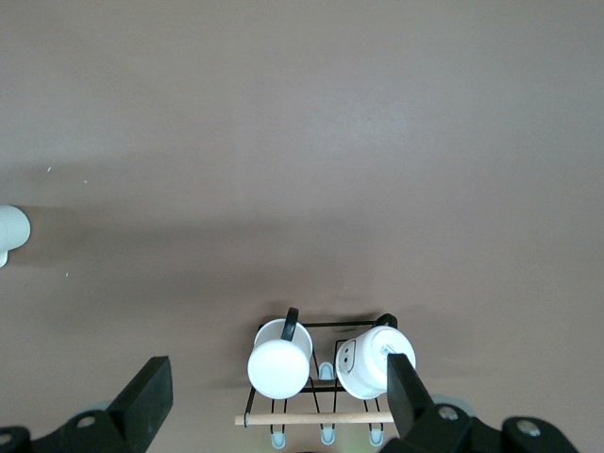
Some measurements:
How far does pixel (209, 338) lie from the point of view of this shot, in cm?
65.4 cm
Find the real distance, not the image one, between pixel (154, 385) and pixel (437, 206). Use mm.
558 mm
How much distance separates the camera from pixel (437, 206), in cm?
60.8 cm
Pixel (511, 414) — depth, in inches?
26.4 in
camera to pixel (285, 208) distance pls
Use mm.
612 mm
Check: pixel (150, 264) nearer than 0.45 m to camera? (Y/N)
N
